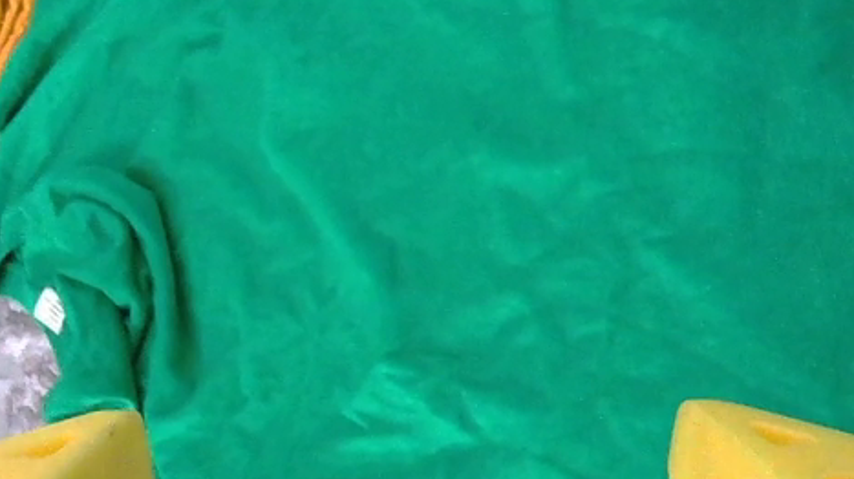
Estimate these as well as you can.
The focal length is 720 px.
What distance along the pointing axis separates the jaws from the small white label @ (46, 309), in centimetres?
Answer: About 30.6 centimetres along the axis.
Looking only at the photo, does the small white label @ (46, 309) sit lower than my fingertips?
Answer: No.
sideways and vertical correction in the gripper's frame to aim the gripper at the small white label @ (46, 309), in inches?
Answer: Go 9.0 inches left and 8.0 inches down.
